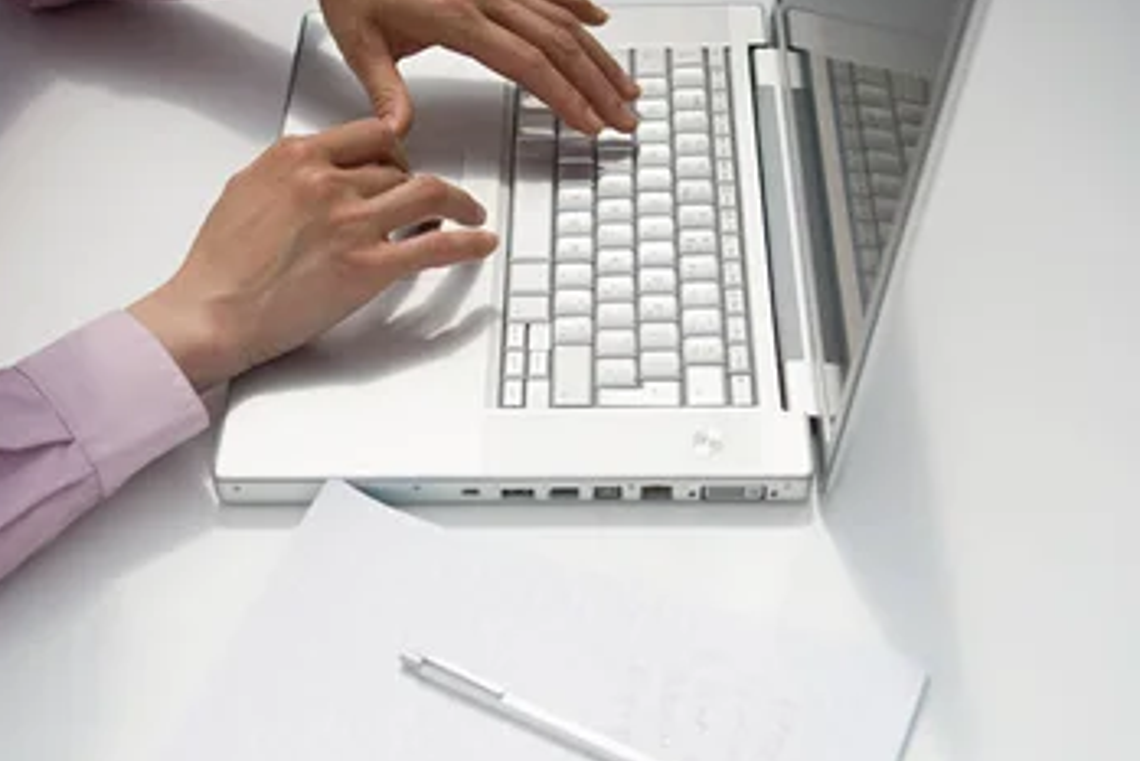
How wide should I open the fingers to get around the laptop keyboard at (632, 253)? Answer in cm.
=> ~10.5 cm
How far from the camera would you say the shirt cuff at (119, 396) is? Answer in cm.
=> ~91.2 cm
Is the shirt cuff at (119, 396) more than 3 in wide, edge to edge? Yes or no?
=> No
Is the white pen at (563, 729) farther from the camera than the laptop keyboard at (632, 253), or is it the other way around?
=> The laptop keyboard
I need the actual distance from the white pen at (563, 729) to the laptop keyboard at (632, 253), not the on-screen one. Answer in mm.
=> ~259 mm
